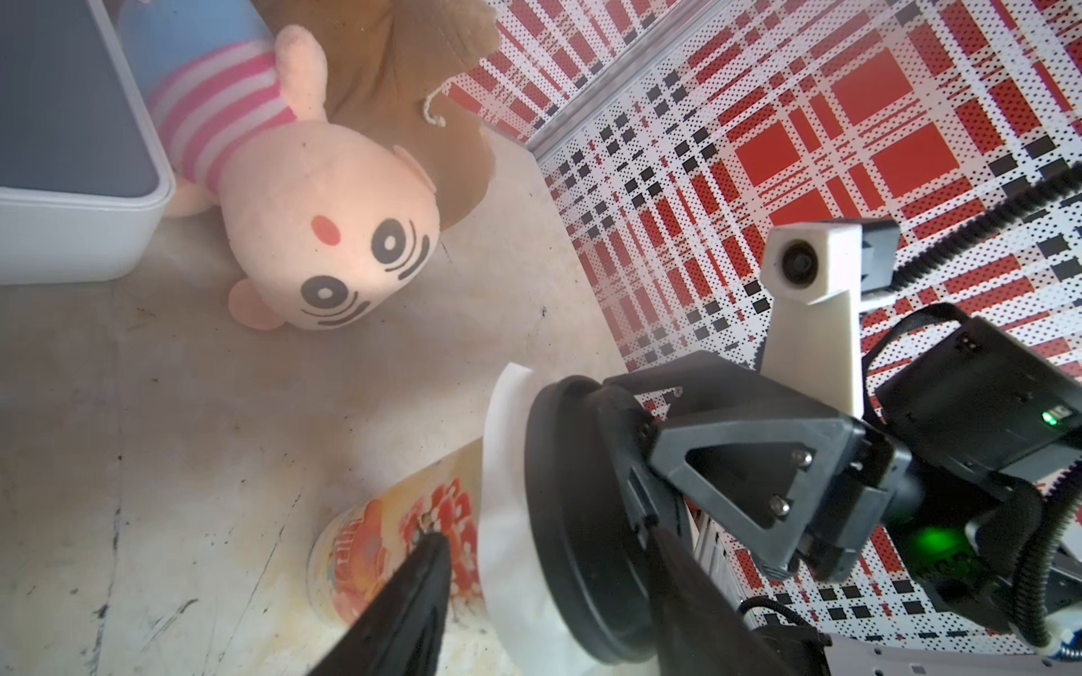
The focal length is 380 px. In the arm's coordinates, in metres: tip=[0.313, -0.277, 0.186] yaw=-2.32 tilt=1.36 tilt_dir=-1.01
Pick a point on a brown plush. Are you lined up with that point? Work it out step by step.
Brown plush: at (396, 45)
Spot straight below the gripper: (491, 565)
Offset right in the image ≈ -0.101 m
Offset up in the image ≈ 0.272 m
Image right, in the arm's axes = (cos(yaw), sin(yaw)) = (cos(-2.32), sin(-2.32)) = (-0.681, -0.732)
Image up, in the arm's axes = (-sin(yaw), cos(yaw)) = (0.732, -0.681)
Move = offset right * image right + offset up * image up = -0.101 * (-0.681, -0.732) + 0.272 * (0.732, -0.681) = (0.268, -0.111) m
New position = tip + move = (0.313, -0.277) + (0.268, -0.111) = (0.581, -0.388) m
Distance to move = sqrt(0.268^2 + (-0.111)^2) = 0.290 m
Lined up (within 0.02 m)? 0.290 >= 0.02, so no
